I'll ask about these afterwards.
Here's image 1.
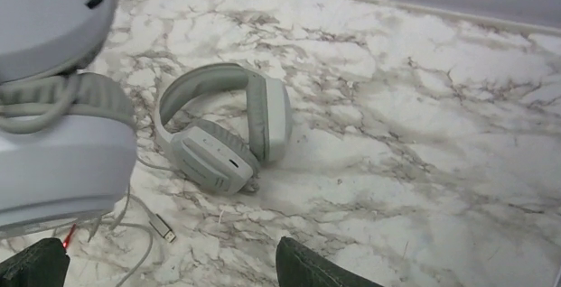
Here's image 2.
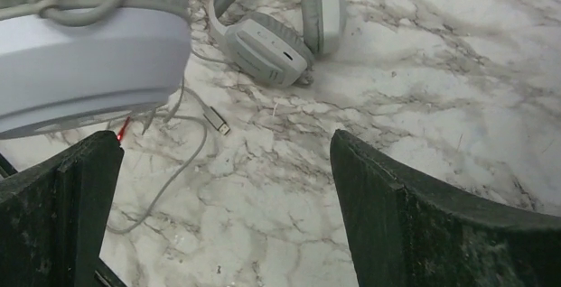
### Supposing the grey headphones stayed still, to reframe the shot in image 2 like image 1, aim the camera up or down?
up

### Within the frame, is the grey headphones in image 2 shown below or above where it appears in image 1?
above

